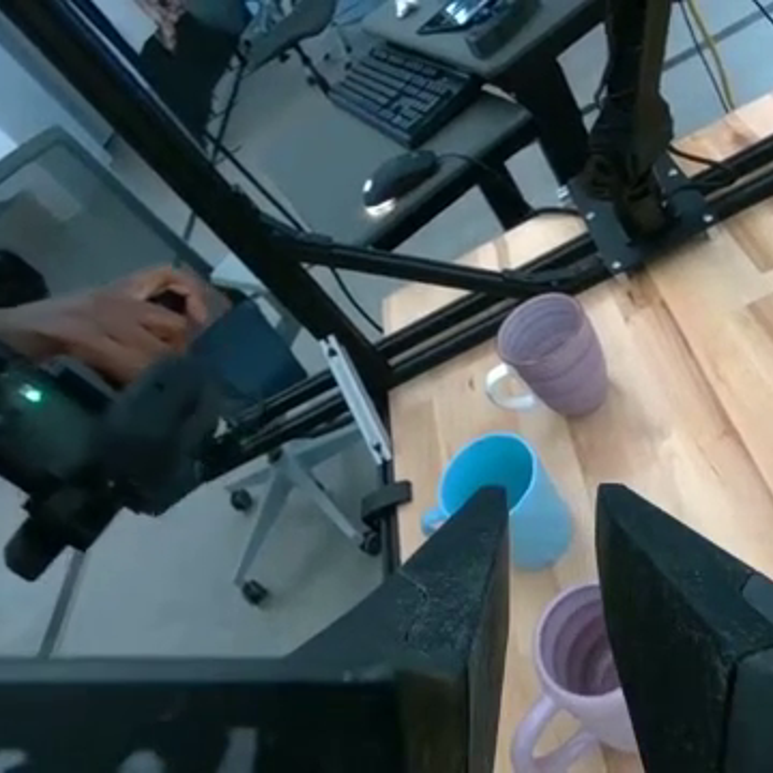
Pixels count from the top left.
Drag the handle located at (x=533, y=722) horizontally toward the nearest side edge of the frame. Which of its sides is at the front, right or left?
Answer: Right.
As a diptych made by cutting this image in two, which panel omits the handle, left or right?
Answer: Left.
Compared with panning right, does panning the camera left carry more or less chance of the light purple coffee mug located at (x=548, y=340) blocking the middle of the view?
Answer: Less.
